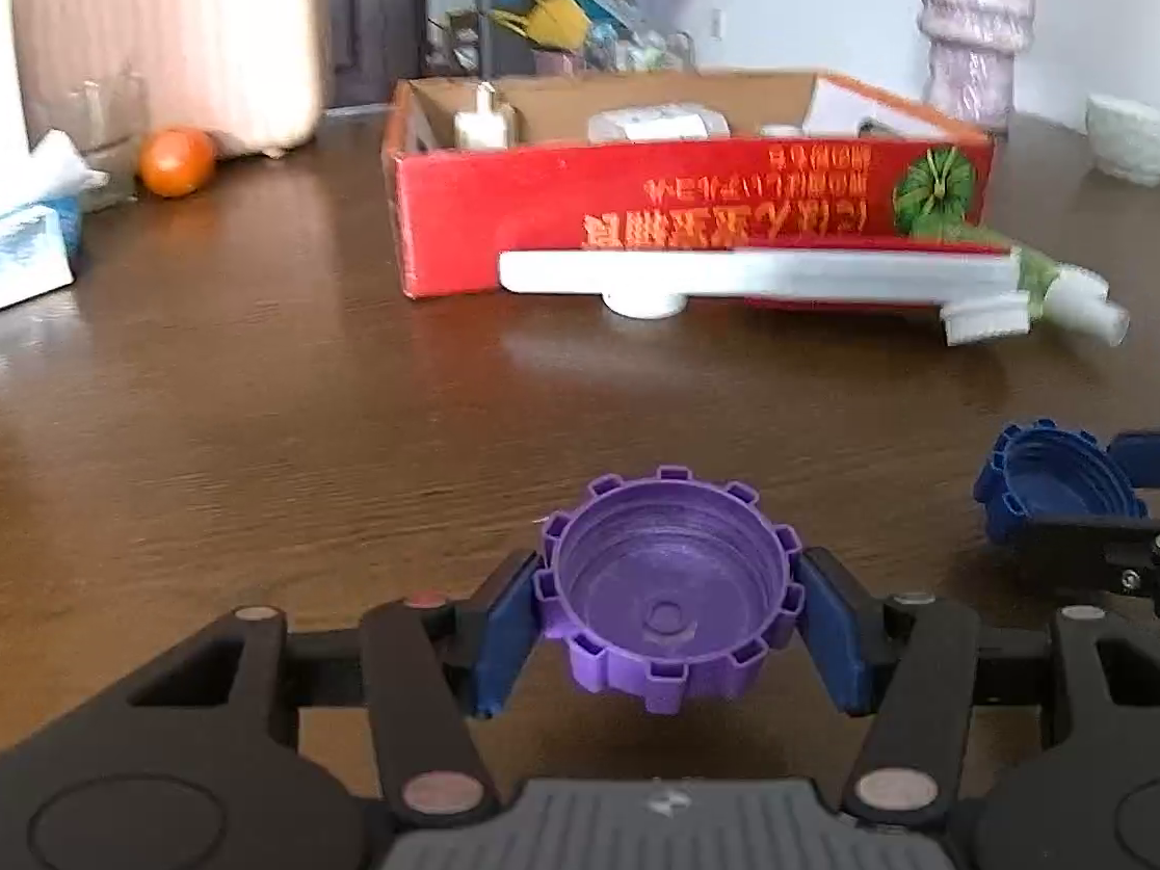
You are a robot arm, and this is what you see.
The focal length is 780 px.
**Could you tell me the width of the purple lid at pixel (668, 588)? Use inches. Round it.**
2 in

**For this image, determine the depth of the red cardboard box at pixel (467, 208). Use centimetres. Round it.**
34 cm

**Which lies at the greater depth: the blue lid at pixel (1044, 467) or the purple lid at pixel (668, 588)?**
the blue lid

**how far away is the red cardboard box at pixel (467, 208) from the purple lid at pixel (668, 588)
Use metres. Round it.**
0.24 m

